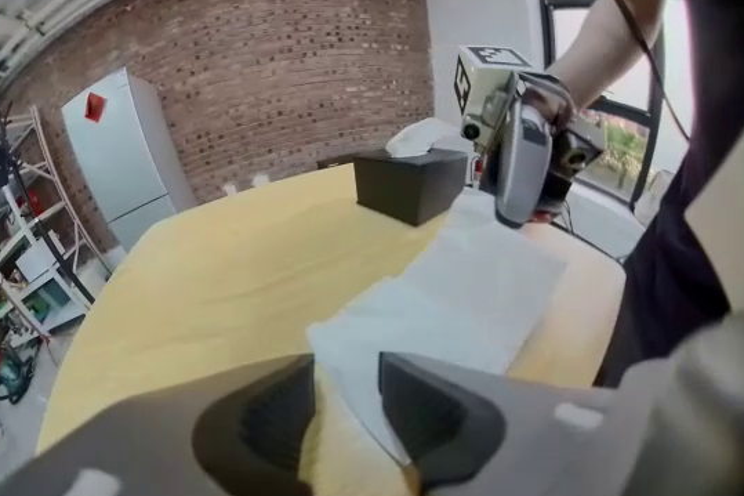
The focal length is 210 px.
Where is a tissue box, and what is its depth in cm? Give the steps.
Location: (410, 184)
Opposite edges: (409, 157), (411, 225)
Span in pixels = sqrt((411 - 409)^2 + (225 - 157)^2) = 68 px
Actual span: about 7.4 cm
Distance = focal length * actual span / span in pixels = 210 * 7.4 / 68 = 22.9 cm
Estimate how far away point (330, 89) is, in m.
1.569
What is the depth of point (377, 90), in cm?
169.8
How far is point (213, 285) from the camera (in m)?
0.193
